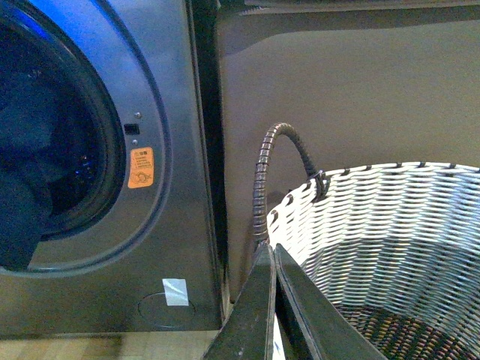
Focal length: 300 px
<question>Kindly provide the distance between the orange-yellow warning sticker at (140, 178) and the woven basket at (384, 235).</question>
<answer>Roughly 36.4 centimetres.</answer>
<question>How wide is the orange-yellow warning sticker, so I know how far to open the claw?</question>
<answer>Roughly 3.2 centimetres.</answer>
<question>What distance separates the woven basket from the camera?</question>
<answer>Roughly 43.6 centimetres.</answer>
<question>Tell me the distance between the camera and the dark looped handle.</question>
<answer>Roughly 27.0 centimetres.</answer>
